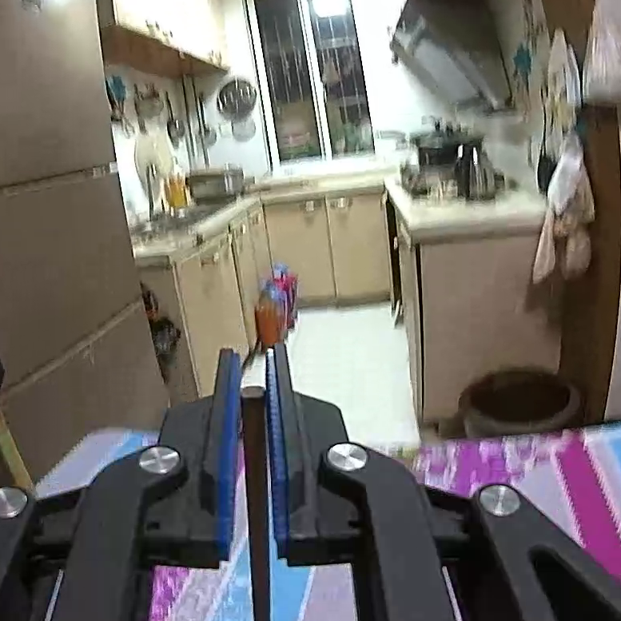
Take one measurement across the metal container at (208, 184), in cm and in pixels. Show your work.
Physical size ≈ 35.3 cm
Edge pixels: (188, 188), (245, 182)
Size in the image = √((245 − 188)² + (188 − 182)²) = 57 px
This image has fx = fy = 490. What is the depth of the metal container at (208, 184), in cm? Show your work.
Depth = focal length × physical size ÷ size in the image = 490 × 35.3 ÷ 57 = 303.5 cm
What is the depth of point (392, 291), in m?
2.973
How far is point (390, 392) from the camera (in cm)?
203.5
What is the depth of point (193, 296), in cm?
184.8
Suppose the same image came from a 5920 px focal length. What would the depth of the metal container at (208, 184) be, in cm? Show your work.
Depth = focal length × physical size ÷ size in the image = 5920 × 35.3 ÷ 57 = 3666.2 cm
